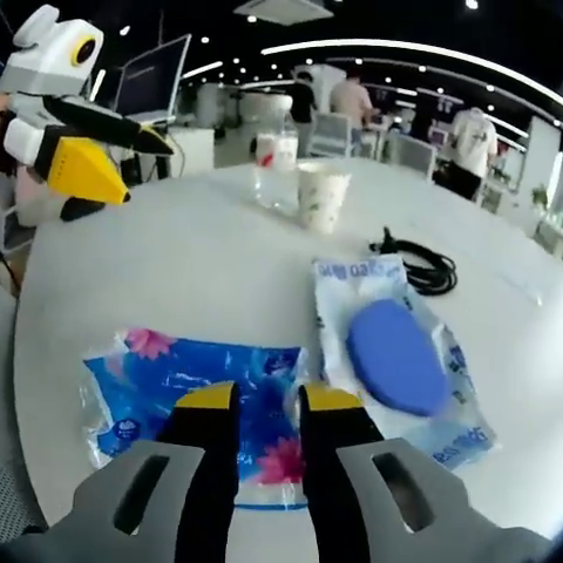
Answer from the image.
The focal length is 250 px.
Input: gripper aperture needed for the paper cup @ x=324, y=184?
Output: about 5.8 cm
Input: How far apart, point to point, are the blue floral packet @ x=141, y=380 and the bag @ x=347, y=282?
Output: about 18.5 cm
